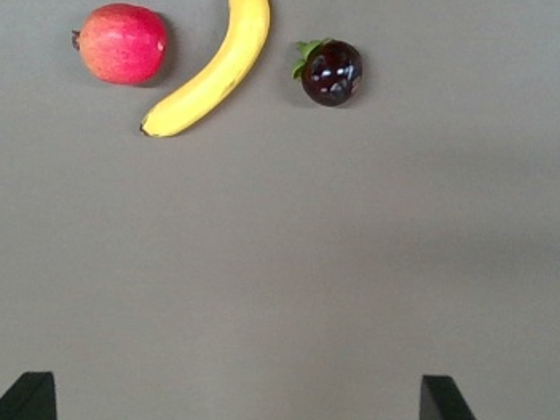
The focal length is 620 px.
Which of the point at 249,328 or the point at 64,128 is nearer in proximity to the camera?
the point at 64,128

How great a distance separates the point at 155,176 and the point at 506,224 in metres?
0.36

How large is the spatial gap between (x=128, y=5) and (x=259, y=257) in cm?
28.4

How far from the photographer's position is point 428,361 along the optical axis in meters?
0.68

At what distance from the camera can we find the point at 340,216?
0.64 metres

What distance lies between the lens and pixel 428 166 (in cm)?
62.6

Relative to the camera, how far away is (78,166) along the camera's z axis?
0.64 metres

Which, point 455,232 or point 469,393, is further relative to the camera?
point 469,393

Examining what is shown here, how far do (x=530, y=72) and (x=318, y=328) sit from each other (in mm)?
340

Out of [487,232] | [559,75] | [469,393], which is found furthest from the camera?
[469,393]

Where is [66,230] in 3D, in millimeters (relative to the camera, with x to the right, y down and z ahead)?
(-228, 22, 661)

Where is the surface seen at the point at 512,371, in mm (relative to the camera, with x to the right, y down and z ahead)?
(251, 173, 676)

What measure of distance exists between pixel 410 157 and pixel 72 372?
441 millimetres

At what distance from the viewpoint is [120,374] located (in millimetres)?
699

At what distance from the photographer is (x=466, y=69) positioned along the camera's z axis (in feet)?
1.97

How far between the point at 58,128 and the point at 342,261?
1.070ft

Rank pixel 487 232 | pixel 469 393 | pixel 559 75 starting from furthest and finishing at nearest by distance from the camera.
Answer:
1. pixel 469 393
2. pixel 487 232
3. pixel 559 75

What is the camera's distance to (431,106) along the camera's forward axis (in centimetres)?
61.2

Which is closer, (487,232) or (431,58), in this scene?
(431,58)

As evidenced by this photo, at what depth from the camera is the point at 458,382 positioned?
68.2 centimetres

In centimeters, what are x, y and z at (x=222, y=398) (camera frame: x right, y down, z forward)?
(-6.4, 20.9, 70.0)

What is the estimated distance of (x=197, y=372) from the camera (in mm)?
694

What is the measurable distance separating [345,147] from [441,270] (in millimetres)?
165
